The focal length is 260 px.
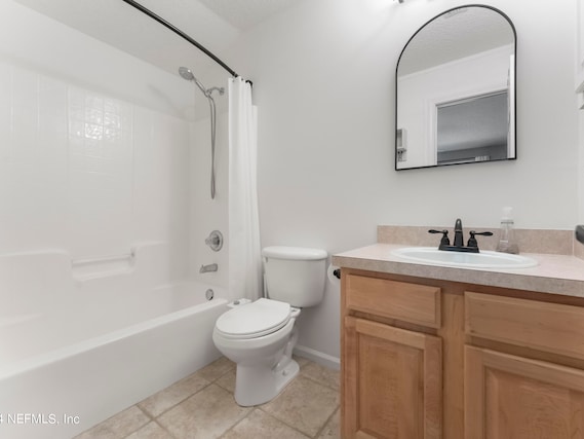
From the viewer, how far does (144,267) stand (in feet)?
7.04

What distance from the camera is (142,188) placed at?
7.06ft

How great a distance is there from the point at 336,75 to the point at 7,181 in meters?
2.06

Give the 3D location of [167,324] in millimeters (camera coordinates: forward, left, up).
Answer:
(1436, 679, -573)

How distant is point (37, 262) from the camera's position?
1.64m

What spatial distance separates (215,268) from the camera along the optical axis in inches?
86.6

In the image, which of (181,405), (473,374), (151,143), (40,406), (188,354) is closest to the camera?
(473,374)

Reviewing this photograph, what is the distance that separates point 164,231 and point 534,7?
2.65 meters

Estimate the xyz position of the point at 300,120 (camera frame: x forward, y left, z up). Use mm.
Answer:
(1749, -55, 658)

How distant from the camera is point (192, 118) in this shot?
97.3 inches

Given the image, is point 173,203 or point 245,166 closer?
point 245,166

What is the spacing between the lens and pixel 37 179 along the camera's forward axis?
166 cm

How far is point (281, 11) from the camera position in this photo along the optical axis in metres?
1.83

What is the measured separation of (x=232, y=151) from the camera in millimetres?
1774

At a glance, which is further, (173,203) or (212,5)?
(173,203)

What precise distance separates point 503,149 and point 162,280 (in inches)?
97.2

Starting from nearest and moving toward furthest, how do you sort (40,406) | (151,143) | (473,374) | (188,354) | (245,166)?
(473,374) → (40,406) → (188,354) → (245,166) → (151,143)

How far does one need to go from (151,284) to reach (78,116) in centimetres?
133

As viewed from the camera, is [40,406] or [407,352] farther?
[40,406]

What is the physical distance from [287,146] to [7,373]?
1.71 m

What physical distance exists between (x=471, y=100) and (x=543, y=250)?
28.8 inches

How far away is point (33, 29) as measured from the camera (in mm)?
1663

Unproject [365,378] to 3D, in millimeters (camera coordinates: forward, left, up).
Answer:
(973, -276, -594)
